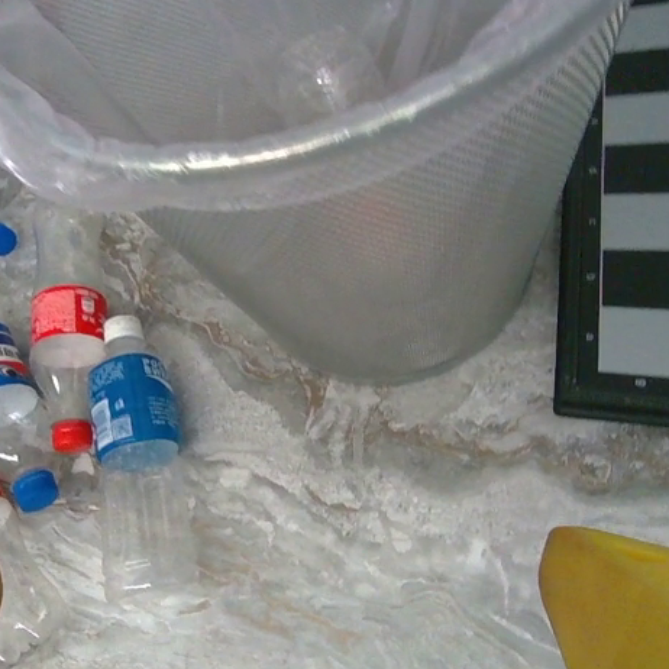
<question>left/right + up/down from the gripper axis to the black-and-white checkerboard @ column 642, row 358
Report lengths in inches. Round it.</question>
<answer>The sideways and vertical offset from the gripper's axis to the black-and-white checkerboard @ column 642, row 358 is 8 in right and 3 in down.</answer>
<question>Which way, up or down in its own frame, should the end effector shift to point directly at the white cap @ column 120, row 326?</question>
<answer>In the gripper's frame, pointing straight at the white cap @ column 120, row 326 requires the gripper to move down.</answer>
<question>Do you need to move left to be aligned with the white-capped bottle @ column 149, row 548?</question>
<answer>yes</answer>
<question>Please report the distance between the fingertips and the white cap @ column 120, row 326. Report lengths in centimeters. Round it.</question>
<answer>Distance from the claw tips to the white cap @ column 120, row 326 is estimated at 37 cm.</answer>
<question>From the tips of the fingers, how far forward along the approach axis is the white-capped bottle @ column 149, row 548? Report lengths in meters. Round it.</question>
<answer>Only counting the approach direction, the white-capped bottle @ column 149, row 548 is forward of the fingertip plane by 0.24 m.</answer>
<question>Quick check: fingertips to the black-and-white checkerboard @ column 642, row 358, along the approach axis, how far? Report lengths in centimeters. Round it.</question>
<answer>The axial distance from the jaws to the black-and-white checkerboard @ column 642, row 358 is 22 cm.</answer>
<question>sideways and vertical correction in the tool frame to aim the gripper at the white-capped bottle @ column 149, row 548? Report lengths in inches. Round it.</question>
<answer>To line the gripper up with the white-capped bottle @ column 149, row 548 in its own frame, it should move 3 in left and 9 in down.</answer>
